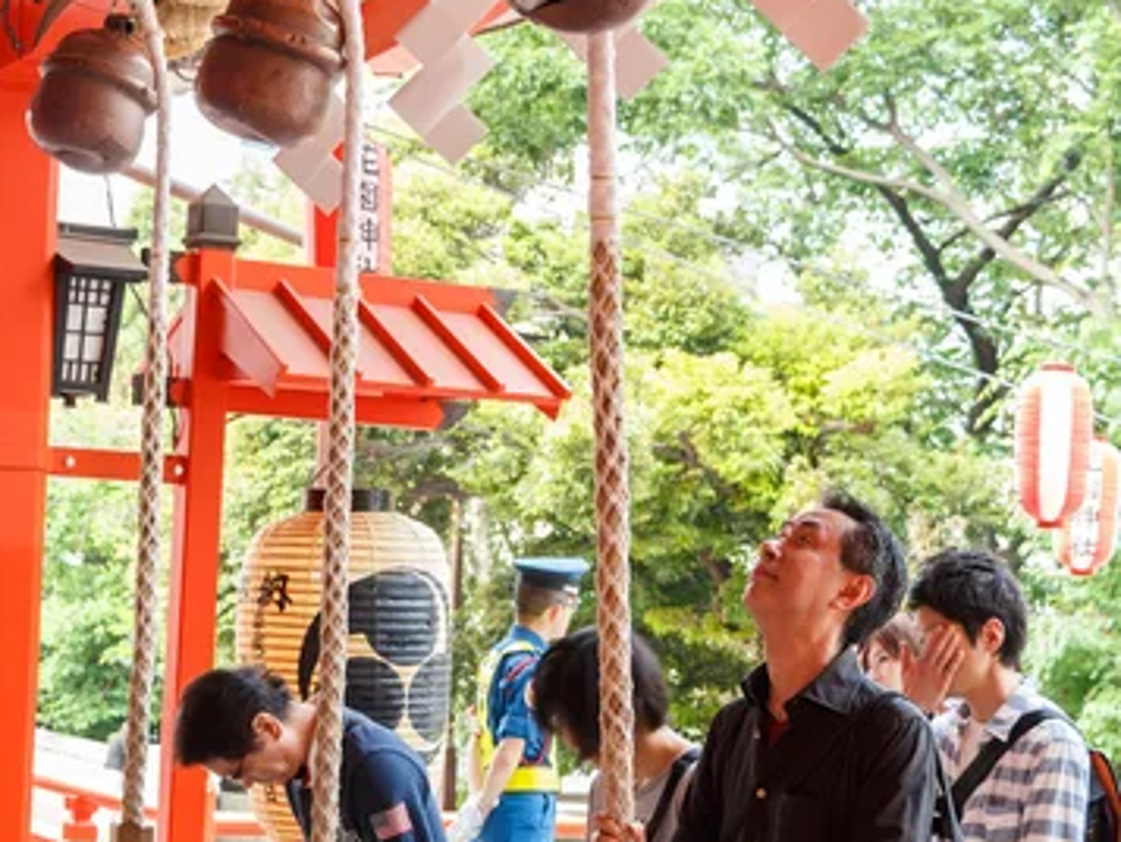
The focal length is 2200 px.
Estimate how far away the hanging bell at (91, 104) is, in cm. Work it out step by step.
Edge pixels: (108, 15), (108, 175)
Physical span: about 24.1 cm
Span in the image = 175 - 15 = 160 px
Distance = focal length * physical span / span in the image = 2200 * 24.1 / 160 = 331.4 cm
